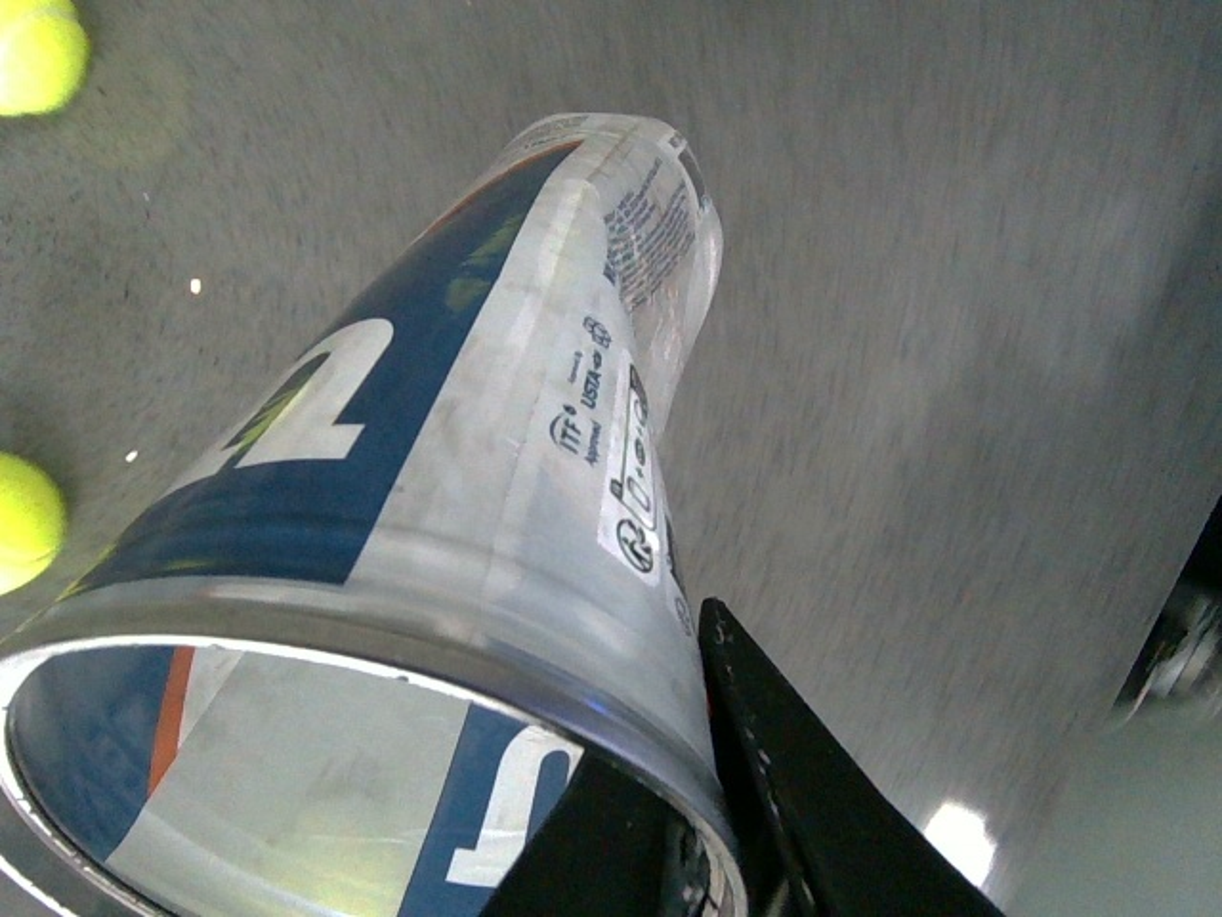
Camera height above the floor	32.5 cm
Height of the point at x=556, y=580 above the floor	26.0 cm
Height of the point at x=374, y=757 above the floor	21.8 cm
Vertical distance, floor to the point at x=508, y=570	26.3 cm
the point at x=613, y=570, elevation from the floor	25.4 cm
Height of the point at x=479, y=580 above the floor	26.5 cm
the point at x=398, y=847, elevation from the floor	22.3 cm
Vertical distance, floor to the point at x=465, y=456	25.7 cm
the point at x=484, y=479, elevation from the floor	25.8 cm
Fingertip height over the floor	22.5 cm
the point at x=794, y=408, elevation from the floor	0.0 cm
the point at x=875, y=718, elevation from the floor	0.0 cm
